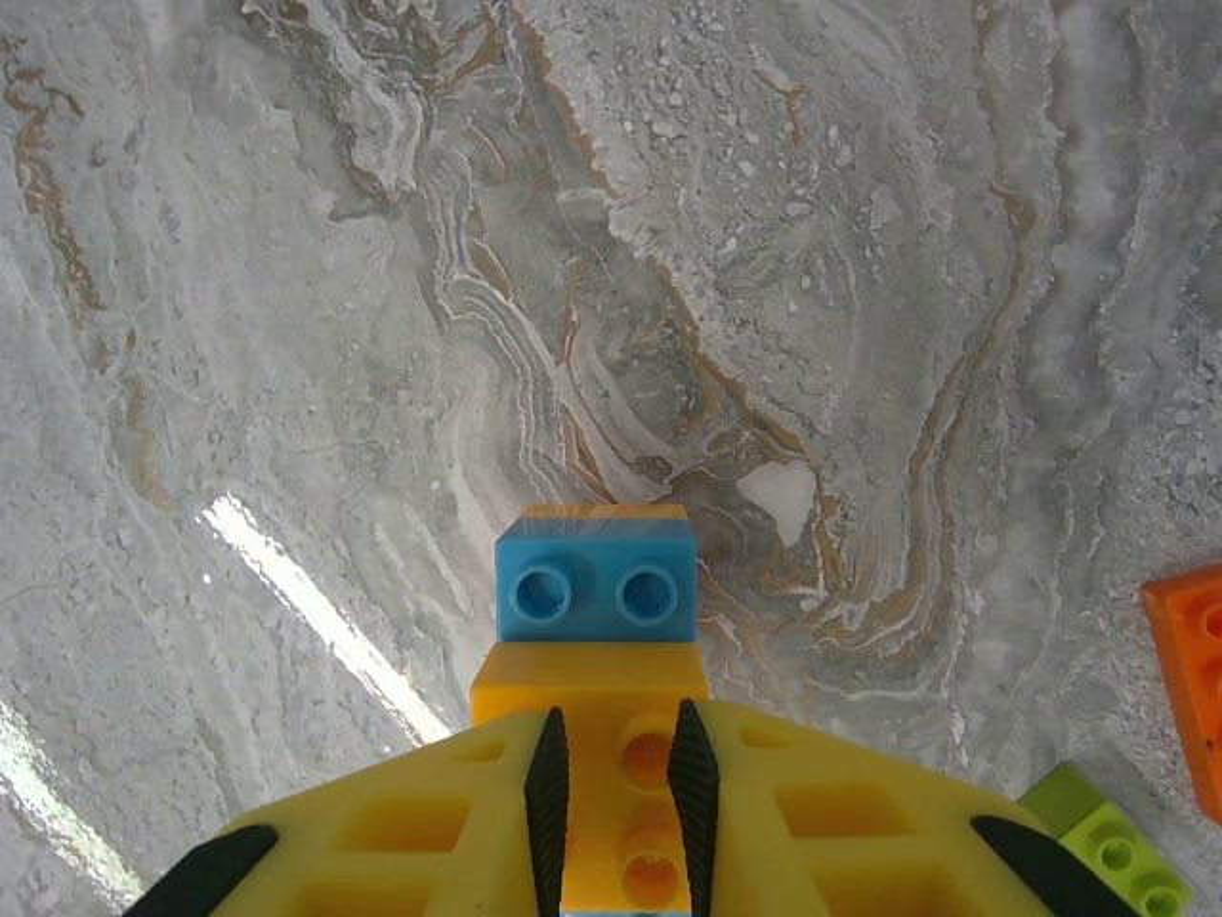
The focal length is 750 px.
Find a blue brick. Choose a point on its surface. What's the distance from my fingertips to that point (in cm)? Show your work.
Where the fingertips would meet: at (621, 741), depth ~ 9.3 cm
Blue brick: at (579, 581), depth ~ 11.6 cm
Ahead = object depth - fingertip depth = 11.6 - 9.3 = 2.3 cm
Right of the fingertips ~ -0.6 cm
Down from the fingertips ~ -1.6 cm
Distance = sqrt(ahead**2 + right**2 + down**2) = sqrt(2.3**2 + (-0.6)**2 + (-1.6)**2) = 2.9 cm
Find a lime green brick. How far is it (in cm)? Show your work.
Location: (1062, 797)
Edge pixels: (1042, 780), (1081, 819)
Size in pixels = sqrt((1081 - 1042)**2 + (819 - 780)**2) = 55 px
Actual size ~ 1.4 cm
Distance from the camera = focal length * actual size / size in pixels = 750 * 1.4 / 55 = 19.1 cm
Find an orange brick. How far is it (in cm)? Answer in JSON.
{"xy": [1180, 602], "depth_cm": 18.1}
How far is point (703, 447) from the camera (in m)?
0.191
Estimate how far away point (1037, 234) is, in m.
0.184
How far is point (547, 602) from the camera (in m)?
0.117
